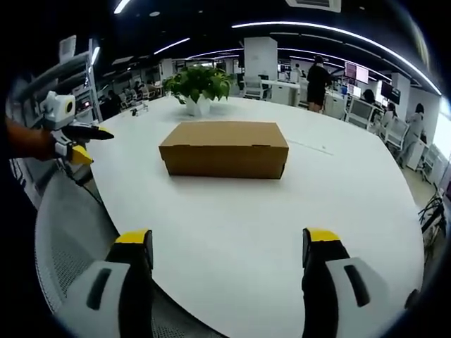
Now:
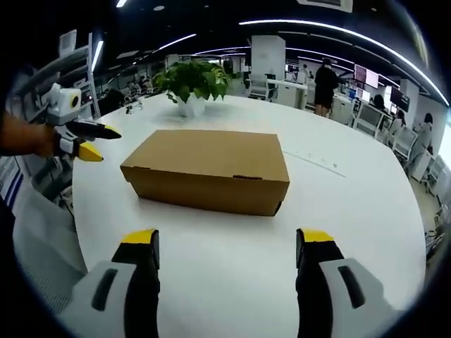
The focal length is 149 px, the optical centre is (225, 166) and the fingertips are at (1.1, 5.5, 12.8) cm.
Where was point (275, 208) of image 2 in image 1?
[280, 171]
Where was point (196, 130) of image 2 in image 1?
[215, 122]
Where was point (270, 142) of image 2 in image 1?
[272, 128]
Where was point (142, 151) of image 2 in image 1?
[174, 136]
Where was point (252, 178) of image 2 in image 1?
[264, 147]
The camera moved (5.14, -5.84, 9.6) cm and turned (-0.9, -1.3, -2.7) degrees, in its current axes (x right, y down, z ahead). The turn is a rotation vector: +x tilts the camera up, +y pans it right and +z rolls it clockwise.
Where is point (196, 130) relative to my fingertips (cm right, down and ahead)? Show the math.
Same point in image 1: (215, 122)
Lens distortion: small
With the camera's turn undone = (215, 122) rotated by (0.9, 1.3, 2.7) degrees = (220, 119)
Parallax in x = 220 - 196 = 24 px
Pixels from centre = 220 - 225 = -5 px
Depth = (focal length * move right - pixels from centre * move ahead) / parallax = (149 * 5.14 - (-5) * 9.6) / 24 = (765.86 - (-48)) / 24 = 813.86 / 24 = 33.9 cm
Right of the camera ~ -7.0 cm
Down from the camera ~ -8.5 cm
From the fingertips = (right, down, depth) - fingertips = (-7.0, -8.5, 33.9) - (1.1, 5.5, 12.8) = (-8.1, -14.0, 21.1) cm
Between the fingers? no
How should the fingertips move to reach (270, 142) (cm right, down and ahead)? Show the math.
Same point in image 1: (272, 128)
Lens distortion: too large to triangulate
Depth ~ 28.0 cm
Right of the camera ~ 8.7 cm
Down from the camera ~ -4.7 cm
From the fingertips = (right, down, depth) - fingertips = (8.7, -4.7, 28.0) - (1.1, 5.5, 12.8) = (7.6, -10.2, 15.2) cm
Between the fingers? no
